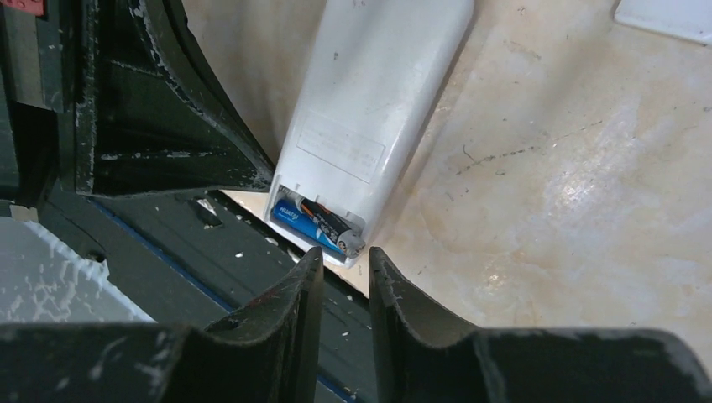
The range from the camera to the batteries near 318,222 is 0.173 metres.
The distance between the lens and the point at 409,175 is 0.169 metres.
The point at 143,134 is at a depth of 0.141 metres.
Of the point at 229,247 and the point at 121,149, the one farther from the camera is the point at 229,247.
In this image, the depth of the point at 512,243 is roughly 0.161 metres.
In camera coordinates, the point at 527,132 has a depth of 0.146 metres.
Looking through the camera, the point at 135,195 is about 0.152 metres away.
